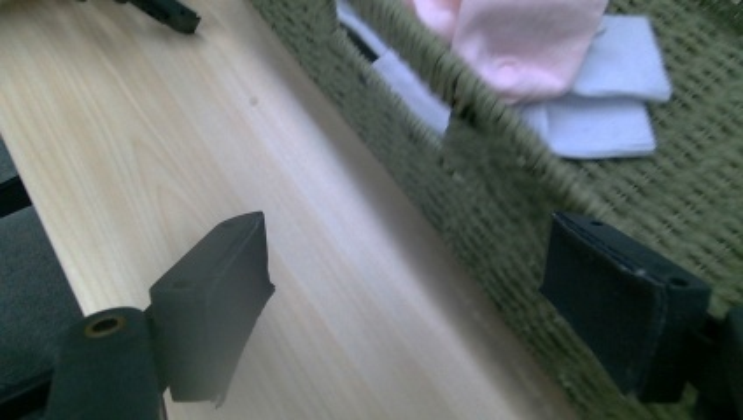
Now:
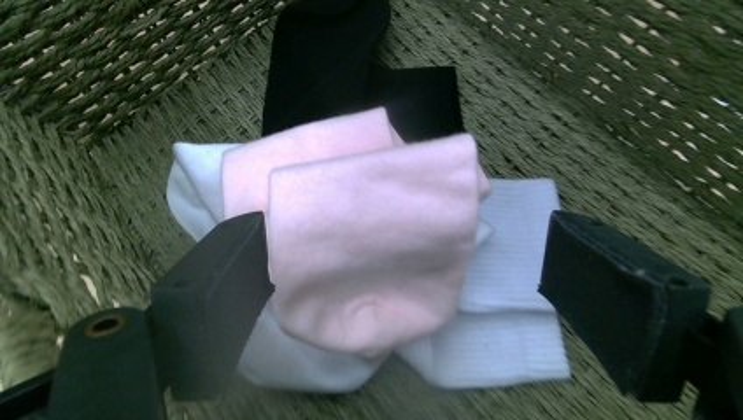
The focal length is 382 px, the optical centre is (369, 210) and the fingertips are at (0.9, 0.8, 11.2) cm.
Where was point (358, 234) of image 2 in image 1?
out of view
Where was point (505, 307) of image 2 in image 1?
[608, 90]
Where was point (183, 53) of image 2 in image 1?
out of view
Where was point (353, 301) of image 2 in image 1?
[499, 58]
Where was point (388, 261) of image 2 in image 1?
[533, 22]
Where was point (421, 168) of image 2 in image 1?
out of view
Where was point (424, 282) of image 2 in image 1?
[555, 50]
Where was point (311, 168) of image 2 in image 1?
out of view
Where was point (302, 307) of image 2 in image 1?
[471, 40]
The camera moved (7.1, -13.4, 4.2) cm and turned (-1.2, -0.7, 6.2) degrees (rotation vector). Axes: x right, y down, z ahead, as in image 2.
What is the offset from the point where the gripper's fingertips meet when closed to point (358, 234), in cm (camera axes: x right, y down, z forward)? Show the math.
Match in image 1: out of view, so can't triangulate
Estimated depth ≈ 14.3 cm
Right of the camera = (x - centre x) * depth / focal length = (358 - 369) * 14.3 / 382 = -0.4 cm
Down from the camera = (y - centre y) * depth / focal length = (234 - 210) * 14.3 / 382 = 0.9 cm
From the fingertips = (right, down, depth) - fingertips = (-0.4, 0.9, 14.3) - (0.9, 0.8, 11.2) = (-1.3, 0.1, 3.1) cm
Between the fingers? no
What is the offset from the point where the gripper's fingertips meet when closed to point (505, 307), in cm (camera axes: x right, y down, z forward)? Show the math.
Match in image 1: (608, 90)
Lens distortion: small
Without the rotation = (608, 90) rotated by (1.2, 0.7, -6.2) degrees = (601, 54)
Shift in y = 54 - 307 = -253 px
Pixels from centre = 54 - 210 = -156 px
Depth = (focal length * move down - pixels from centre * move ahead) / shift = (382 * (-13.4) - (-156) * 4.2) / (-253) = (-5118.8 - (-655.2)) / (-253) = -4463.6 / (-253) = 17.6 cm
Right of the camera = (x - centre x) * depth / focal length = (505 - 369) * 17.6 / 382 = 6.3 cm
Down from the camera = (y - centre y) * depth / focal length = (307 - 210) * 17.6 / 382 = 4.5 cm
From the fingertips = (right, down, depth) - fingertips = (6.3, 4.5, 17.6) - (0.9, 0.8, 11.2) = (5.4, 3.7, 6.4) cm
Between the fingers? no
